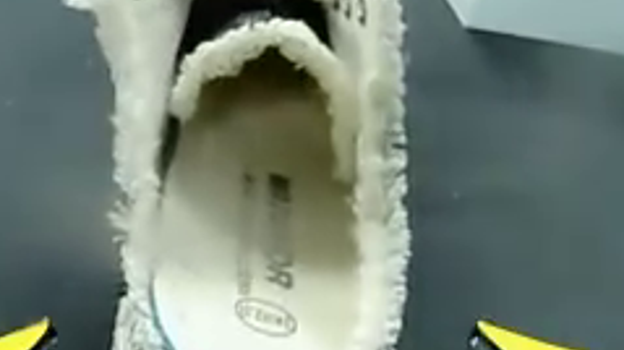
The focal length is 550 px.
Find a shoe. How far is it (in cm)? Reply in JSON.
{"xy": [251, 32], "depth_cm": 14.8}
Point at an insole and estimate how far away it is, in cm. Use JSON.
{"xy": [257, 254], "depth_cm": 15.6}
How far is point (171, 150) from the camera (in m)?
0.172
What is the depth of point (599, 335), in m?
0.180
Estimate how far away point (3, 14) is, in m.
0.289
